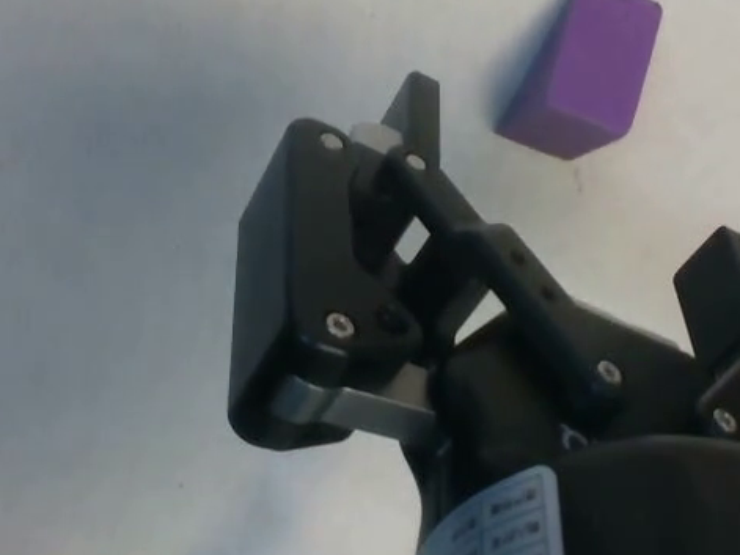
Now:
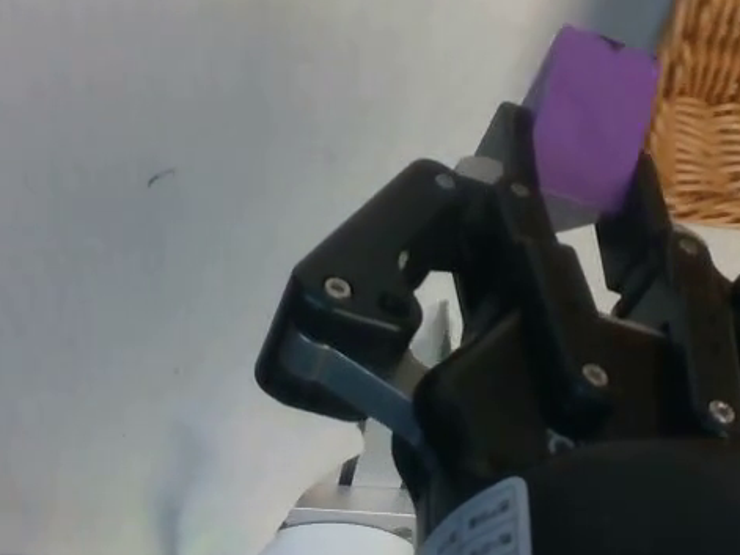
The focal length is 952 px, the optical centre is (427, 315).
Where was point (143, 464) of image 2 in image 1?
[193, 524]
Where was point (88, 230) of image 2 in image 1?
[236, 226]
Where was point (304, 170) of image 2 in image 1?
[540, 200]
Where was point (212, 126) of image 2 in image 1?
[449, 123]
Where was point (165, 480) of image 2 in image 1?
[214, 547]
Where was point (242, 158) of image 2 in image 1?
[470, 170]
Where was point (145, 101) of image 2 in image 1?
[376, 73]
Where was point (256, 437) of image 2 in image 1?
[347, 514]
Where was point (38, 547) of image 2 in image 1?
out of view
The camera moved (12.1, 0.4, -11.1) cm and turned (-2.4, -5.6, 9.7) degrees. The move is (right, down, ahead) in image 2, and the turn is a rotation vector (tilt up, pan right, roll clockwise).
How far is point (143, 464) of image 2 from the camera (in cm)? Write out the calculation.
In image 1: (193, 524)
Lens distortion: small
Corrected for the turn = (193, 524) rotated by (2.4, 5.6, -9.7) degrees = (325, 507)
Shift in x = 325 - 143 = 182 px
Pixels from centre = 325 - 427 = -102 px
Depth = (focal length · move right - pixels from centre · move ahead) / shift = (952 · 12.1 - (-102) · (-11.1)) / 182 = (11519.2 - 1132.2) / 182 = 10387 / 182 = 57.1 cm
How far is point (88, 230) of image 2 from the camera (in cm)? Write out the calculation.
In image 1: (236, 226)
Lens distortion: small
Corrected for the turn = (236, 226) rotated by (2.4, 5.6, -9.7) degrees = (315, 213)
Shift in x = 315 - 88 = 227 px
Pixels from centre = 315 - 427 = -112 px
Depth = (focal length · move right - pixels from centre · move ahead) / shift = (952 · 12.1 - (-112) · (-11.1)) / 227 = (11519.2 - 1243.2) / 227 = 10276 / 227 = 45.3 cm
